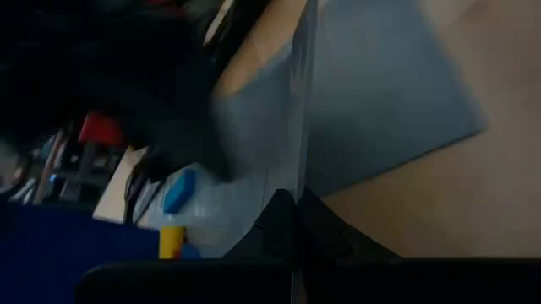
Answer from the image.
Depth order question: does the spot at pixel (485, 33) come after the spot at pixel (275, 209) going away from the camera? -> Yes.
Say which is nearer to the lens: the spot at pixel (407, 114) or the spot at pixel (106, 228). Reply in plain English. -> Going with the spot at pixel (407, 114).
Tell me the distance from the viewpoint to the spot at pixel (459, 18). Reply in plain English. -> It's 158 mm away.
Tell me the distance from the viewpoint to the spot at pixel (216, 31). Reply in plain English. -> 457 mm from the camera.
What's the camera depth reading for the spot at pixel (232, 108)? Reply in plain English. -> The spot at pixel (232, 108) sits about 352 mm away.
Find the real distance, not the image one, between the spot at pixel (232, 108) and the spot at pixel (485, 33). Reply in plain English. -> Somewhere around 265 mm.
Checking: how far is the spot at pixel (407, 114) from the spot at pixel (275, 209)? Reply in plain English. -> roughly 123 mm
What is the direct line distance between the spot at pixel (459, 18) and the spot at pixel (216, 31)? Reply in plain English. -> It's about 382 mm.
